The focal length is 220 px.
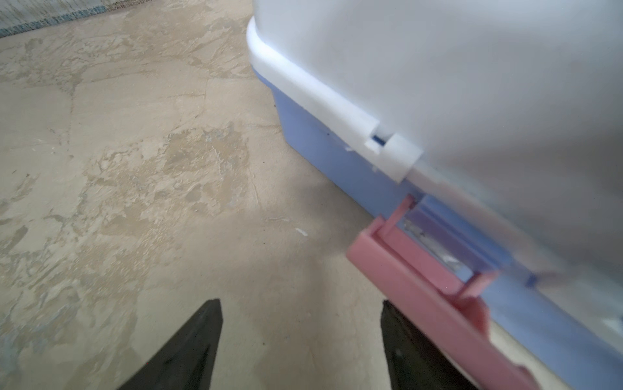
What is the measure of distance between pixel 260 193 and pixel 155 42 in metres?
0.230

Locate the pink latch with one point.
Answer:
(421, 280)

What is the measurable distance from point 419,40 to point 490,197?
5.1cm

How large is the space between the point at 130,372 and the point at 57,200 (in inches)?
5.76

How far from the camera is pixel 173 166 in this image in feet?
0.604

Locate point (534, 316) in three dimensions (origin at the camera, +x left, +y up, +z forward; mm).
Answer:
(-101, -51, 94)

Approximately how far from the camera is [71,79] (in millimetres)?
240

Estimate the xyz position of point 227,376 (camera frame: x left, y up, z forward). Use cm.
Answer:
(4.2, -10.1, 12.5)

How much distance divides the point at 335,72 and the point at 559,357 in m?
0.160

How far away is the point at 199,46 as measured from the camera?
0.803 feet

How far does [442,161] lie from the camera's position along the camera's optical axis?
76mm

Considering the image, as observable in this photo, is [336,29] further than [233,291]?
No

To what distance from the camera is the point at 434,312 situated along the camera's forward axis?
61 mm

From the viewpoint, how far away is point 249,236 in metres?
0.156

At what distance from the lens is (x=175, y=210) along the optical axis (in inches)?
6.65

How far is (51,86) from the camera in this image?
0.783ft

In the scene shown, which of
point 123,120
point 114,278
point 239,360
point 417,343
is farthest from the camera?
point 123,120

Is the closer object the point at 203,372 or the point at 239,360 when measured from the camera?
the point at 203,372
